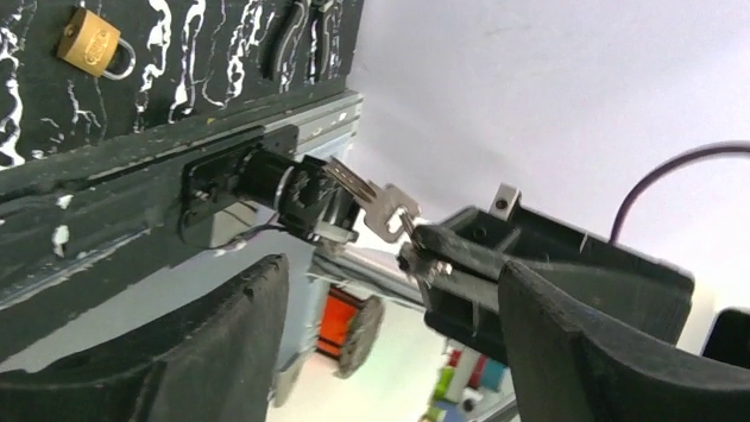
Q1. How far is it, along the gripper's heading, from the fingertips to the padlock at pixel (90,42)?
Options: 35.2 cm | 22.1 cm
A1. 22.1 cm

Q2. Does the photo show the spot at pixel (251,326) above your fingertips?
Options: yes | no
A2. no

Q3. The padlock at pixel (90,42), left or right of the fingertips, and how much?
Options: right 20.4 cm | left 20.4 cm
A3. left 20.4 cm

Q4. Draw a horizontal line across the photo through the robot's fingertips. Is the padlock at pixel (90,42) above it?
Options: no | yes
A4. yes

